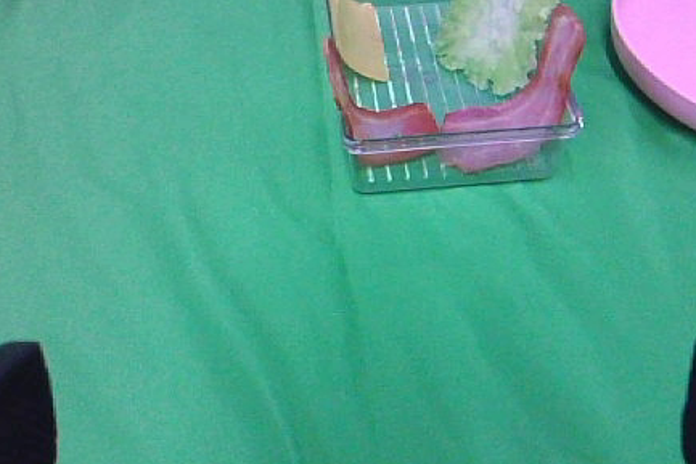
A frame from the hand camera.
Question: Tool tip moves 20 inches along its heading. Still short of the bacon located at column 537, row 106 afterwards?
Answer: No.

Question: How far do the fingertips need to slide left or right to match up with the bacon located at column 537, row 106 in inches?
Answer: 4.2 inches right.

